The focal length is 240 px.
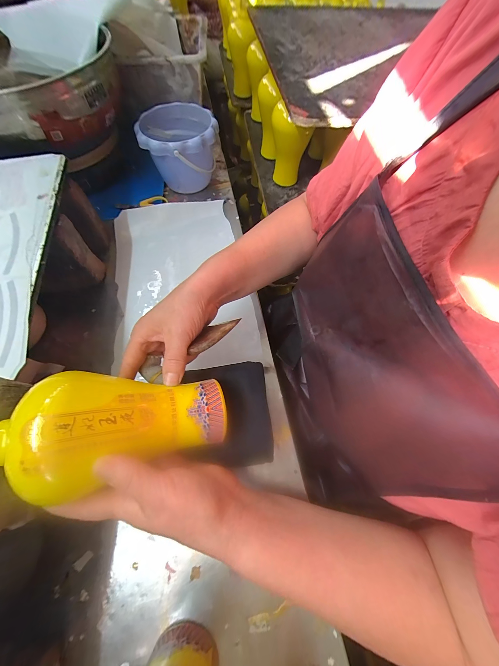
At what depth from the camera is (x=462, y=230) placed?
14.9 centimetres

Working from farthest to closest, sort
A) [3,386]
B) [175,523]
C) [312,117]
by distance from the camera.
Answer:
[312,117]
[3,386]
[175,523]

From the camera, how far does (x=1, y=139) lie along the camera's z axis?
0.373 metres

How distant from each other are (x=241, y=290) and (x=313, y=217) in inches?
5.23

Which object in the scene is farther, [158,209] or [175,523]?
[158,209]

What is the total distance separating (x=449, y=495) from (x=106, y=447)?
0.253 meters

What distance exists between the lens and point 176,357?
0.241m

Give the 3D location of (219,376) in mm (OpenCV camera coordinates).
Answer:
(-39, 56, 304)

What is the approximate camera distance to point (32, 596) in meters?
0.253

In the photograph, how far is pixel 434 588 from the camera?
19.1 centimetres

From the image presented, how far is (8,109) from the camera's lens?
1.115 feet

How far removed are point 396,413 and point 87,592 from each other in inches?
14.96

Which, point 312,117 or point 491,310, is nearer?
point 491,310

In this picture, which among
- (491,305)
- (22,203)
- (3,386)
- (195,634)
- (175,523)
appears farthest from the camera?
(22,203)

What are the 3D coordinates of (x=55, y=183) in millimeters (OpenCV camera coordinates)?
(-283, -217, 344)

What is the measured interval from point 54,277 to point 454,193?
50.3 centimetres

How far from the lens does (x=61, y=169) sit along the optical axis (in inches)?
14.14

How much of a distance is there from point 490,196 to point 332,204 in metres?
0.153

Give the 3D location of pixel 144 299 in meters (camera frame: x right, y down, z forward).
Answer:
(-0.184, -0.058, 0.412)

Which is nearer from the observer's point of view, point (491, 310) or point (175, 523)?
point (491, 310)

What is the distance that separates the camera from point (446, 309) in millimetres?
148

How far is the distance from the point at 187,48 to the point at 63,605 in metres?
1.441

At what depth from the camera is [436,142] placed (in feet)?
0.529
